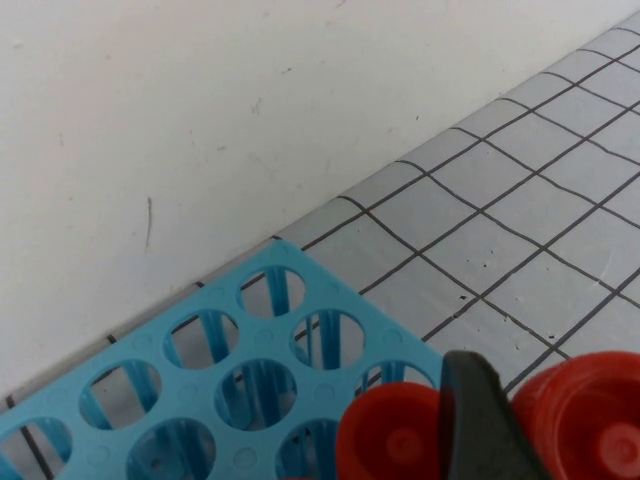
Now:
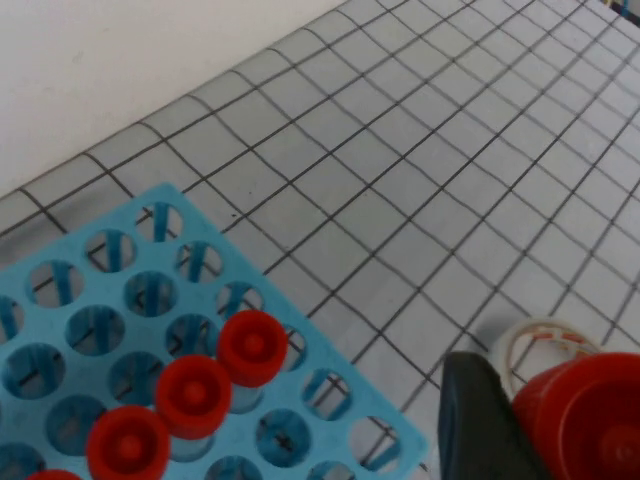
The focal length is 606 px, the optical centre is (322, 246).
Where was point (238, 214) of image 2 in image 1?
[470, 295]
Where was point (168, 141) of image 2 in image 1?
[370, 212]
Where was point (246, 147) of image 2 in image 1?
[474, 209]
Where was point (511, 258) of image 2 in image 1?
out of view
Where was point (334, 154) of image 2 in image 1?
[605, 206]
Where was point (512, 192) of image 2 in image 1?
out of view
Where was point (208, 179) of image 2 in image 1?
[424, 253]
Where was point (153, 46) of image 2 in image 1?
[346, 94]
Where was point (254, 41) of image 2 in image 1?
[474, 89]
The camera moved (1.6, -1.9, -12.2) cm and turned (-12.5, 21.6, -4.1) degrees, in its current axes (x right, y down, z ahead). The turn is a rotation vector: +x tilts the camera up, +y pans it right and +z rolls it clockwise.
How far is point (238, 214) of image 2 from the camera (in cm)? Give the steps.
Same point in image 1: (470, 295)
Lens distortion: small
With the camera's turn undone = (470, 295) rotated by (12.5, -21.6, 4.1) degrees = (239, 163)
Disparity in y = 163 - 214 = -51 px
Pixels from centre = 163 - 246 = -83 px
Depth = (focal length * move down - pixels from centre * move ahead) / disparity = (606 * (-1.9) - (-83) * (-12.2)) / (-51) = (-1151.4 - 1012.6) / (-51) = -2164 / (-51) = 42.4 cm
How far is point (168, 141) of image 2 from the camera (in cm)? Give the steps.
Same point in image 1: (370, 212)
Lens distortion: small
With the camera's turn undone = (370, 212) rotated by (12.5, -21.6, 4.1) degrees = (140, 65)
Disparity in y = 65 - 141 = -76 px
Pixels from centre = 65 - 246 = -181 px
Depth = (focal length * move down - pixels from centre * move ahead) / disparity = (606 * (-1.9) - (-181) * (-12.2)) / (-76) = (-1151.4 - 2208.2) / (-76) = -3359.6 / (-76) = 44.2 cm
